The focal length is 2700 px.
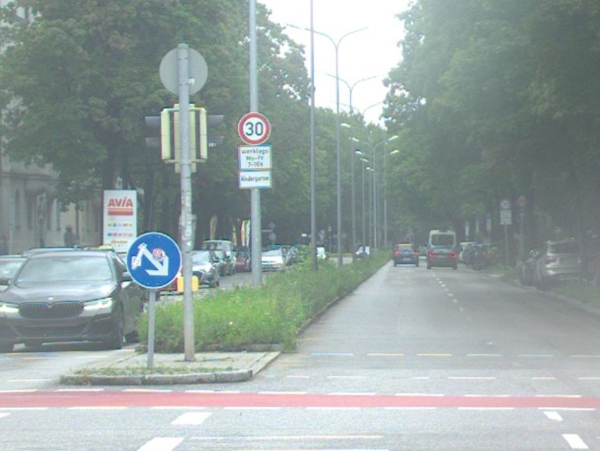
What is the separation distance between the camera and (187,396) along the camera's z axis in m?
25.5

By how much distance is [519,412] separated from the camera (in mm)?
23060

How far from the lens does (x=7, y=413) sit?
76.6 feet

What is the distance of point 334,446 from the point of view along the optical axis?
64.5ft

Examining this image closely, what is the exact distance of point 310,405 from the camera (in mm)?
24425

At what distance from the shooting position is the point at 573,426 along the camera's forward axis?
21189mm
